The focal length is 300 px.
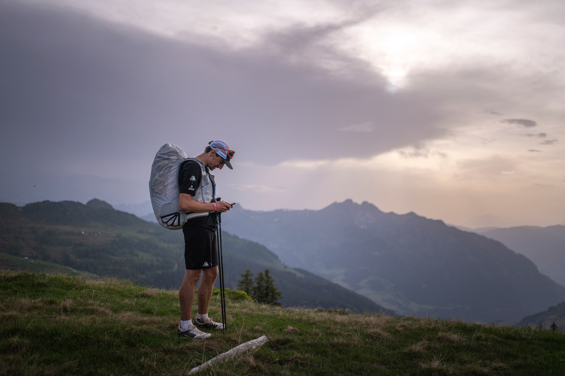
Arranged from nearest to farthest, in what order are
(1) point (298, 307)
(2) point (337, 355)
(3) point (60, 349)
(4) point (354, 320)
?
1. (3) point (60, 349)
2. (2) point (337, 355)
3. (4) point (354, 320)
4. (1) point (298, 307)

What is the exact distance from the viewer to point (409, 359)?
219 inches

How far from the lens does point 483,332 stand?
785 cm

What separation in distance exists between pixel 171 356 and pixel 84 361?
1132mm

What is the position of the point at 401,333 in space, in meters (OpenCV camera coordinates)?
(2.86, 3.51, 7.31)

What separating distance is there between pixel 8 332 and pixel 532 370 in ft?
28.5

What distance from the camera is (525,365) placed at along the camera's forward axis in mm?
5551

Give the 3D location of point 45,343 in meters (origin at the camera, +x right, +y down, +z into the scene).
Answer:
(-3.53, 2.32, 4.53)

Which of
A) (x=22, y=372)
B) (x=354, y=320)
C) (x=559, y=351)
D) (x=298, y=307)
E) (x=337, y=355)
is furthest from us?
(x=298, y=307)

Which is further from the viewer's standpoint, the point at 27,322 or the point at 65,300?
the point at 65,300

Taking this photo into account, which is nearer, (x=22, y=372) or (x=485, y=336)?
(x=22, y=372)

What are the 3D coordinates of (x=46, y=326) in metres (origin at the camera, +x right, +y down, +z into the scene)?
(-3.86, 2.27, 4.97)

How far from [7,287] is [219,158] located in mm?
6869

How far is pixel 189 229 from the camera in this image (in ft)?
18.3

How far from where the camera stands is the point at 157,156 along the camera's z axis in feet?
18.5

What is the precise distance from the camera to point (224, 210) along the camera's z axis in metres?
5.57

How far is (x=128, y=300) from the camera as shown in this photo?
803cm

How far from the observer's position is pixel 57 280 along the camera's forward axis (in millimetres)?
8828

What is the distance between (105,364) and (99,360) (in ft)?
0.51

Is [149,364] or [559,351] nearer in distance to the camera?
[149,364]

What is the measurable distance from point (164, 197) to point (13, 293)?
524 centimetres

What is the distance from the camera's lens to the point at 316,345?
19.2 feet

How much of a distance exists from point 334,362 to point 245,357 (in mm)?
1575
